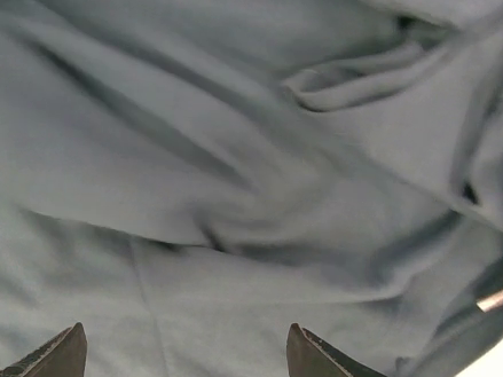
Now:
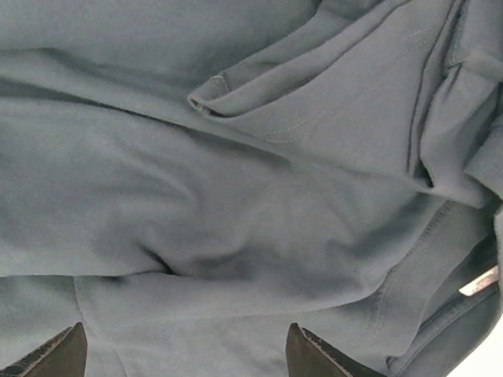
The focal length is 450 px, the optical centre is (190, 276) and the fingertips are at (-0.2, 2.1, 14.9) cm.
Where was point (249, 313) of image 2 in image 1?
[283, 300]
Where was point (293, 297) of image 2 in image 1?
[325, 289]
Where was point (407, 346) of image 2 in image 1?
[420, 349]
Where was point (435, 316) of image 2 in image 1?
[446, 325]
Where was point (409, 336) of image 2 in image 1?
[423, 339]
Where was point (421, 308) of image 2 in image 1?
[437, 316]
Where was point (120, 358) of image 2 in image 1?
[159, 329]
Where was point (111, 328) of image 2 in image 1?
[157, 298]
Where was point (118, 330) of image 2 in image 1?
[163, 301]
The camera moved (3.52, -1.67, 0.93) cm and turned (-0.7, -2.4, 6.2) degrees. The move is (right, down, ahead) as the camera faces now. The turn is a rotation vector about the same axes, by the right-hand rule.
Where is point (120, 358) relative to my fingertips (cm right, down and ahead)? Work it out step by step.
Same point in image 1: (159, 329)
Lens distortion: small
Without the rotation = (159, 329) rotated by (0.7, 2.4, -6.2) degrees = (183, 325)
Shift in x = 183 − 120 = 63 px
Pixels from centre = 183 − 190 = -7 px
Depth = (focal length × move right − pixels from centre × move ahead) / shift = (450 × 3.52 − (-7) × 0.93) / 63 = (1584 − (-6.51)) / 63 = 1590.51 / 63 = 25.2 cm
Right of the camera = (x − centre x) × depth / focal length = (120 − 190) × 25.2 / 450 = -3.9 cm
Down from the camera = (y − centre y) × depth / focal length = (358 − 276) × 25.2 / 450 = 4.6 cm
From the fingertips = (right, down, depth) − fingertips = (-3.9, 4.6, 25.2) − (-0.2, 2.1, 14.9) = (-3.7, 2.5, 10.3) cm
Between the fingers? no
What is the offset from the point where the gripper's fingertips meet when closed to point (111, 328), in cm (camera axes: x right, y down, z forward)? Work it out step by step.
Same point in image 1: (157, 298)
Lens distortion: small
Without the rotation = (157, 298) rotated by (0.7, 2.4, -6.2) degrees = (178, 295)
Shift in x = 178 − 111 = 67 px
Pixels from centre = 178 − 190 = -12 px
Depth = (focal length × move right − pixels from centre × move ahead) / shift = (450 × 3.52 − (-12) × 0.93) / 67 = (1584 − (-11.16)) / 67 = 1595.16 / 67 = 23.8 cm
Right of the camera = (x − centre x) × depth / focal length = (111 − 190) × 23.8 / 450 = -4.2 cm
Down from the camera = (y − centre y) × depth / focal length = (328 − 276) × 23.8 / 450 = 2.8 cm
From the fingertips = (right, down, depth) − fingertips = (-4.2, 2.8, 23.8) − (-0.2, 2.1, 14.9) = (-4.0, 0.7, 8.9) cm
Between the fingers? no
